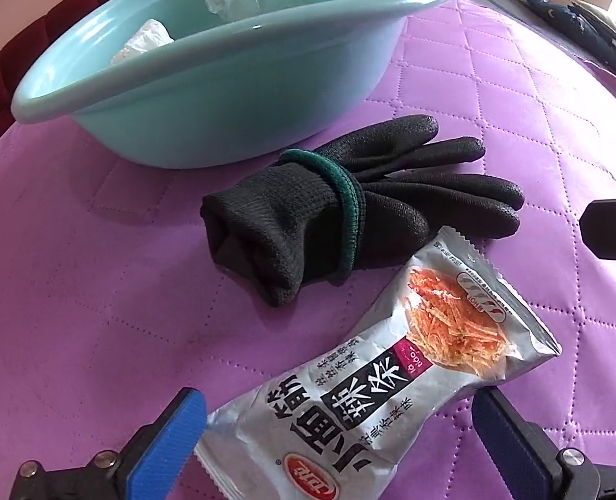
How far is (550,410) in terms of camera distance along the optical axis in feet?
0.30

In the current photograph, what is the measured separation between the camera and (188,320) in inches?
4.99

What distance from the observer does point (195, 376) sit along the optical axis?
0.380 feet

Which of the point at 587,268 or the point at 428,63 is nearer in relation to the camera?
the point at 587,268

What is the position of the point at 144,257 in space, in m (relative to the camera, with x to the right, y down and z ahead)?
(-0.081, 0.001, 0.144)

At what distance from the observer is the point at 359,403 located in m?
0.09

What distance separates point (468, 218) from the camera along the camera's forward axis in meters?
0.12

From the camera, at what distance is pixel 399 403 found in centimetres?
8.3

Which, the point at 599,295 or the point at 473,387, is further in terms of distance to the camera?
the point at 599,295

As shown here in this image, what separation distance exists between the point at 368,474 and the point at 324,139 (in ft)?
0.51

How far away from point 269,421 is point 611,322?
16.6 cm

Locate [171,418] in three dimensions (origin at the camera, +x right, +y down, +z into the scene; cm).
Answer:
(-4.2, 4.8, 8.0)

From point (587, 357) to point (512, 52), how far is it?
271mm

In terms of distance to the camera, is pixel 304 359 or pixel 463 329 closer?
pixel 463 329

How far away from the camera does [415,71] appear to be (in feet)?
0.64

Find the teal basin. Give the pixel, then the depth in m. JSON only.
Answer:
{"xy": [249, 90], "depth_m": 0.096}

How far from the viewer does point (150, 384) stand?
0.376 feet

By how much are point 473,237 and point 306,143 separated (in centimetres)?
9.7
